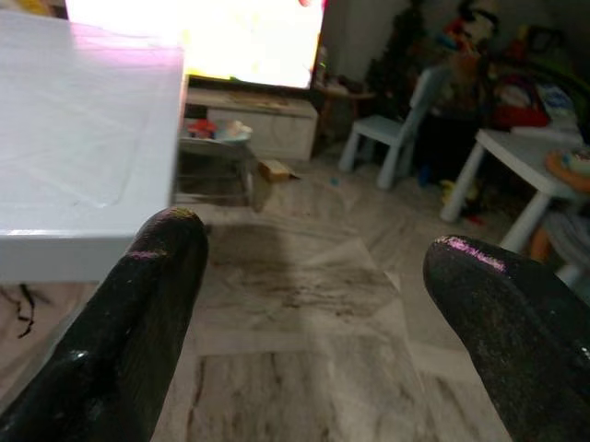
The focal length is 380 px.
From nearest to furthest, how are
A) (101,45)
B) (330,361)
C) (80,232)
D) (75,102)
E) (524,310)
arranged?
(524,310)
(80,232)
(75,102)
(101,45)
(330,361)

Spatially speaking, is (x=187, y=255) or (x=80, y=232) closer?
(x=187, y=255)

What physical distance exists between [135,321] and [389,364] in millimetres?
1132

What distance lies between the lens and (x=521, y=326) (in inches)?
2.64

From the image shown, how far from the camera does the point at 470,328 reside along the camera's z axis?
0.084m

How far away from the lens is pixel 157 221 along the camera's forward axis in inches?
3.43

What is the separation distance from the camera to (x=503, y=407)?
0.241 feet

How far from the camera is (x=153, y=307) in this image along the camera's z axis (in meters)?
0.067

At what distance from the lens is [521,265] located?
75mm

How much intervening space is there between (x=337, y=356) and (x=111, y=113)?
0.876m

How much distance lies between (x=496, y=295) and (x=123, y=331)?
0.224 feet

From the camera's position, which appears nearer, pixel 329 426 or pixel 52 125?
pixel 52 125

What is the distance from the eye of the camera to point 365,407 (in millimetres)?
965

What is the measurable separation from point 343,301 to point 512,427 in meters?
1.207

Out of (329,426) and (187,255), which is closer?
(187,255)

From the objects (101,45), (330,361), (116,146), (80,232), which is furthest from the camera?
(330,361)

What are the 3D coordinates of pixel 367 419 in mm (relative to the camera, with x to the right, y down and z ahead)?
(177, 503, 939)

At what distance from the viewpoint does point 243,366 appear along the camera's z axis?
1.009 metres

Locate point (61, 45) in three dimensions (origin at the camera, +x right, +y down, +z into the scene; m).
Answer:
(-0.530, -0.392, 0.847)

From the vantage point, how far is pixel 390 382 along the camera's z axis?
1032 millimetres

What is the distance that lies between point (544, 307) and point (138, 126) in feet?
1.498

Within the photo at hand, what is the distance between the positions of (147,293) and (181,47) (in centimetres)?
95.4

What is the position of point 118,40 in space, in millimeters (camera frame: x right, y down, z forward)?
(-427, -430, 900)
